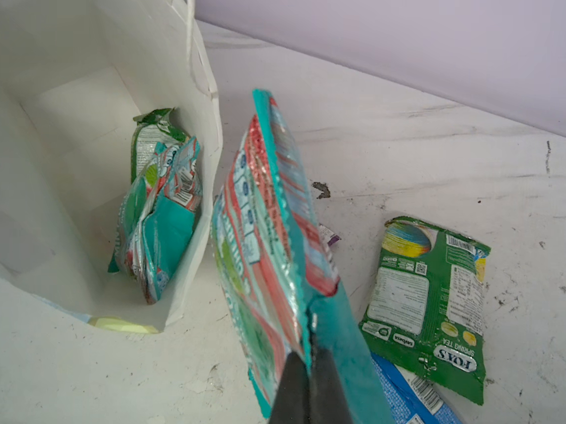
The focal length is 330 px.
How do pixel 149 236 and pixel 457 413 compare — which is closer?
pixel 149 236

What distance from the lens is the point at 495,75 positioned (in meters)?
0.526

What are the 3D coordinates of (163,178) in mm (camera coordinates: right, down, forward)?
(-93, -26, 271)

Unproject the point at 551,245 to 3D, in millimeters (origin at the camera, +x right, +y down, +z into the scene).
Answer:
(360, 41, 429)

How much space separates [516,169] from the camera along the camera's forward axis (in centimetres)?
49.3

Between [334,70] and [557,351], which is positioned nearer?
[557,351]

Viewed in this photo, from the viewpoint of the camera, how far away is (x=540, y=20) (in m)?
0.438

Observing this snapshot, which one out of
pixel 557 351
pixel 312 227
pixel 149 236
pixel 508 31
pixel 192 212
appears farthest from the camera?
pixel 508 31

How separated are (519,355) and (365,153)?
306mm

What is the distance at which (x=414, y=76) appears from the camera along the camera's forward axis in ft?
1.958

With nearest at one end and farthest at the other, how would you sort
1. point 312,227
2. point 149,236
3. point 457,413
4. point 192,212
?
point 312,227 < point 149,236 < point 192,212 < point 457,413

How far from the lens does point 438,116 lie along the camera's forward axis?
1.804ft

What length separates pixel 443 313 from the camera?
359 millimetres

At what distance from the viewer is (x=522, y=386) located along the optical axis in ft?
1.164

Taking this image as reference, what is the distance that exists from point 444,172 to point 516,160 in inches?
4.83

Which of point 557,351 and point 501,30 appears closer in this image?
point 557,351

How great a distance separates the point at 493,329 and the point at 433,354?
91 millimetres

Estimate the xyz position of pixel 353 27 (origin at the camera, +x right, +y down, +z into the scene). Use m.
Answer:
(0.132, -0.322, 0.584)

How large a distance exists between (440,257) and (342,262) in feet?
0.382

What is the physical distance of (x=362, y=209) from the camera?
0.464 metres

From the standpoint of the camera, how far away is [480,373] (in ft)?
1.139

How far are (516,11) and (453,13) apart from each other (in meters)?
0.086

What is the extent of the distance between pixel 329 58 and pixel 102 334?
1.893ft
